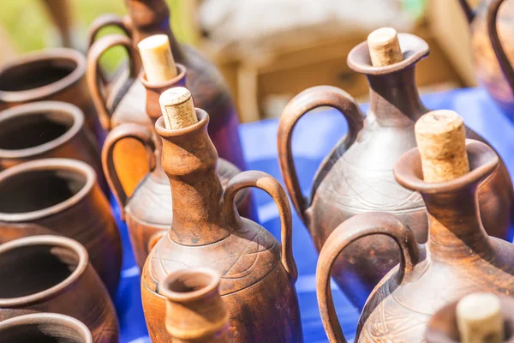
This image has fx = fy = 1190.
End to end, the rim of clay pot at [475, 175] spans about 2.0 inches.
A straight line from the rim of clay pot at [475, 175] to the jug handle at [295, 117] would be 7.0 inches long.
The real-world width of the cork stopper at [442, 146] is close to 0.9 inches.
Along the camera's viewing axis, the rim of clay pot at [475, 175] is 21.8 inches out.
